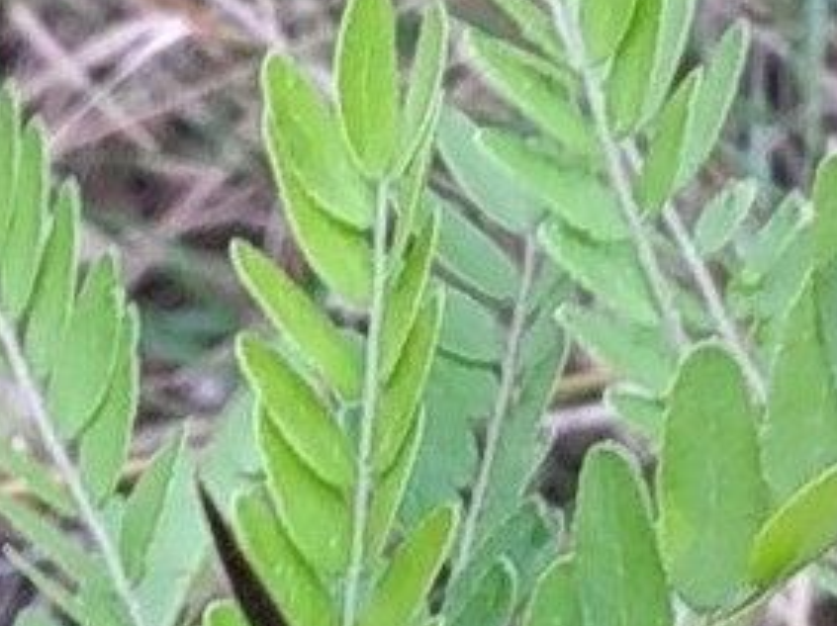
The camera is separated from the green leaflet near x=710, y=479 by 30 cm.
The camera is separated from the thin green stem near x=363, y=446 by 31 cm.
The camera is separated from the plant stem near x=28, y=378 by 36 cm.
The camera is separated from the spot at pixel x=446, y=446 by 36 cm.
